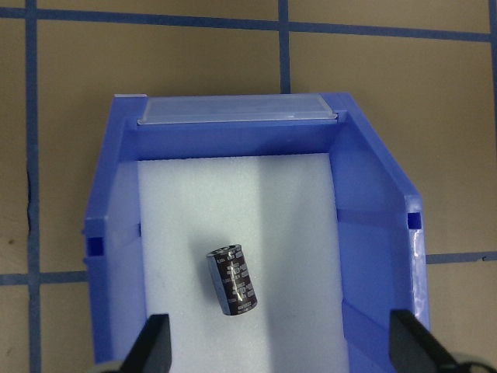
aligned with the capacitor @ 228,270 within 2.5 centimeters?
no
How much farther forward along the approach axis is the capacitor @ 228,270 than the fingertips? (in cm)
13 centimeters
